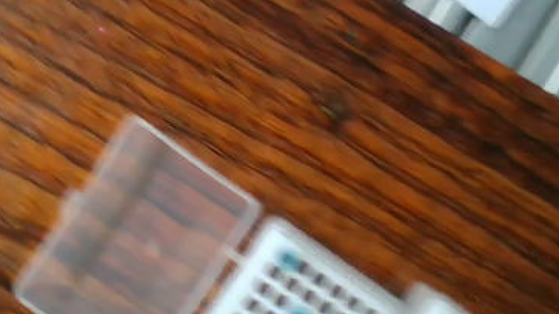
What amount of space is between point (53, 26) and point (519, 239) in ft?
0.99

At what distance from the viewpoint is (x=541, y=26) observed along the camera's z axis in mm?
412

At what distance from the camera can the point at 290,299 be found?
35.6 cm

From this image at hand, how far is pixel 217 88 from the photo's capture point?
41.1cm

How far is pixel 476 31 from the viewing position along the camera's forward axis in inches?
16.19

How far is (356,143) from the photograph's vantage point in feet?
1.35

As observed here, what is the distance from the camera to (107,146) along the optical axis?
0.41 meters

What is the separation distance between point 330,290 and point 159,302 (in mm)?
110

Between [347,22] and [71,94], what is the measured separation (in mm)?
169

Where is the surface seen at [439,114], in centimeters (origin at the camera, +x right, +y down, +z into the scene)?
(9.4, -2.5, 41.1)

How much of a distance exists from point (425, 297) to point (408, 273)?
0.05 metres

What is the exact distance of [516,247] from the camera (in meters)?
0.41

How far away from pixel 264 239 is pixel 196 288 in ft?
0.24

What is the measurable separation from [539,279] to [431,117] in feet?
0.37

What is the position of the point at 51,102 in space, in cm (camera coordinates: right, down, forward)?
(-13.5, -3.2, 41.1)

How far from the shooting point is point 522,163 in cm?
41.1

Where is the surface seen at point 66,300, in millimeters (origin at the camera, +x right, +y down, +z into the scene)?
(-126, 85, 408)

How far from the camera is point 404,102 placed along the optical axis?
0.41 meters
